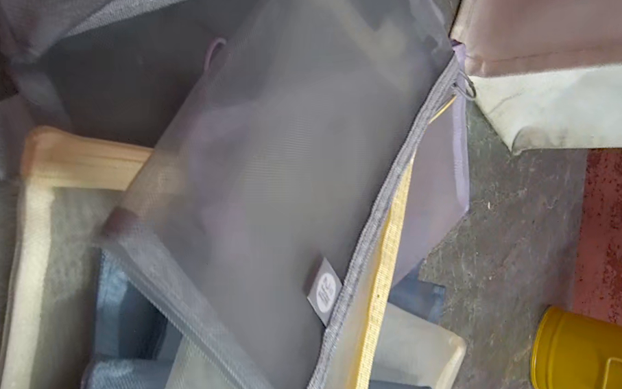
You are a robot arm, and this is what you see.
The spot at (240, 125) is at a depth of 18.2 cm.
The spot at (127, 157) is at a depth of 15.2 cm.
The spot at (588, 21) is at a depth of 30.3 cm.
The spot at (431, 7) is at a depth of 28.2 cm.
The spot at (188, 21) is at a depth of 18.2 cm.
